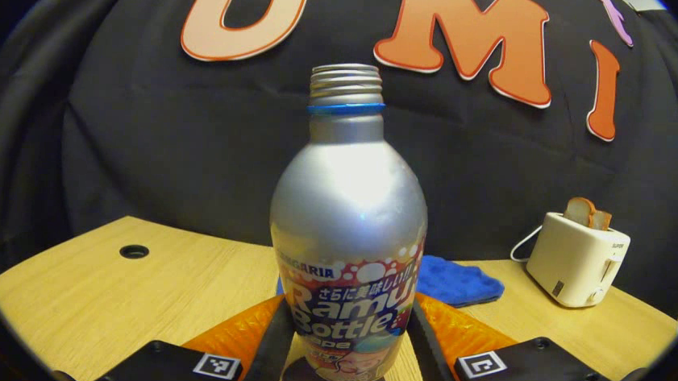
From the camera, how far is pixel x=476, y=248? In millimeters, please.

475

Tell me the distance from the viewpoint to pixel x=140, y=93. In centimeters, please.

37.0

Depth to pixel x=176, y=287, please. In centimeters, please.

27.0

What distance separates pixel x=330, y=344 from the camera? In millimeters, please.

107

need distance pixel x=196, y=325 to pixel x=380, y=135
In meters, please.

0.284

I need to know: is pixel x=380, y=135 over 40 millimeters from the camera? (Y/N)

Y

